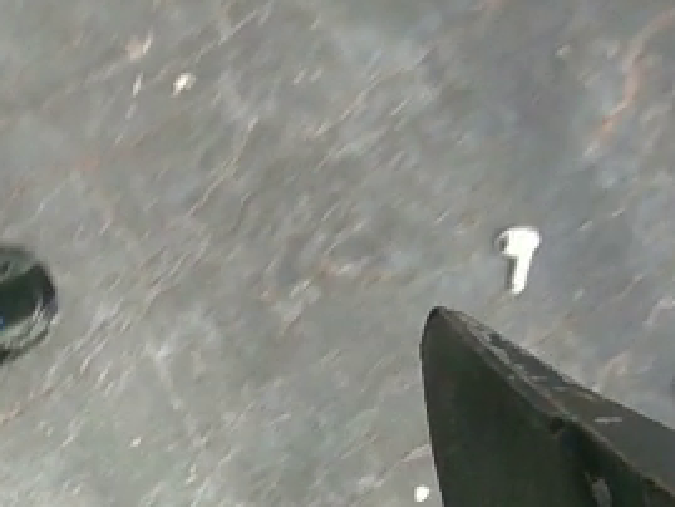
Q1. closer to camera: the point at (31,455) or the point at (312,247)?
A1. The closer one is the point at (31,455).

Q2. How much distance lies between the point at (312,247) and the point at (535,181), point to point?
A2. Approximately 0.16 m.

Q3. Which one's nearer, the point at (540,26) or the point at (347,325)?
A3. The point at (347,325), I think.

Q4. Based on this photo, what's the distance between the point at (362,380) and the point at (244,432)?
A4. I'd say 0.07 m.

